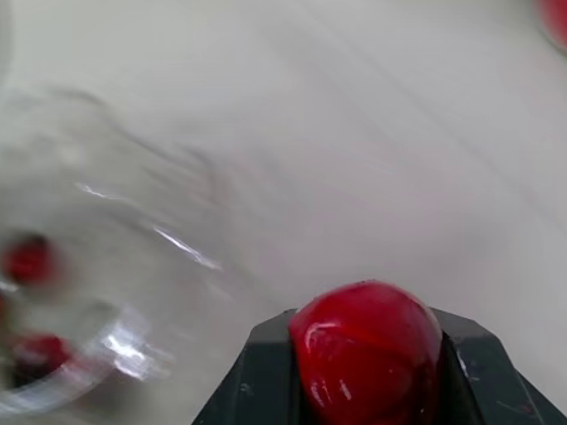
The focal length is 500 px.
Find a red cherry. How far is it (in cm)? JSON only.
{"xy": [365, 370], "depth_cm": 6.9}
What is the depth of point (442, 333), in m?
0.079
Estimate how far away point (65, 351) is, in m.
0.257
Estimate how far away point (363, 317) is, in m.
0.073
